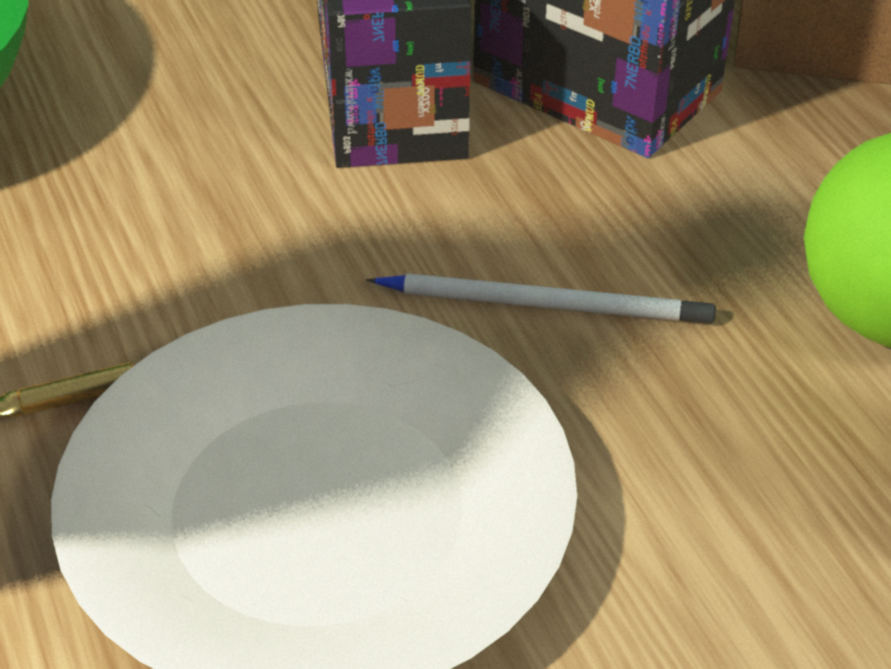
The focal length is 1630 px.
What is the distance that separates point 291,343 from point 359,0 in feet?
0.484

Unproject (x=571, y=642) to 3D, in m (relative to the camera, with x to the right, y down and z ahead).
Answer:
(0.040, 0.099, 0.524)

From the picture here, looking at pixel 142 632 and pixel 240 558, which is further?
pixel 240 558

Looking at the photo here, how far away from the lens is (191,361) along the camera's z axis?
0.594 metres

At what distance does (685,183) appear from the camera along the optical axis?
695 mm

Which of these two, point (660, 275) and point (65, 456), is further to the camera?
point (660, 275)

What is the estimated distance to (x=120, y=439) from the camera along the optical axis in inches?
22.38

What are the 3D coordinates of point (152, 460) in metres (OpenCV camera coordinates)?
(-0.102, 0.044, 0.568)

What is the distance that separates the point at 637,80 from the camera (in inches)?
26.95

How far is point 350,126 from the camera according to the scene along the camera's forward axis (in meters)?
0.686

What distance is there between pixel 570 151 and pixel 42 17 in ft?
0.884

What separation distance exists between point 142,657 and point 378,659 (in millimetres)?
72

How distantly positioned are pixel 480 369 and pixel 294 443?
2.84 inches

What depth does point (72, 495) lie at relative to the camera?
546 mm

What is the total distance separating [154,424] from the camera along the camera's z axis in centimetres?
57.7

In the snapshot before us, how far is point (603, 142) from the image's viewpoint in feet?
2.347

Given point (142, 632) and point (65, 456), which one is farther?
point (65, 456)
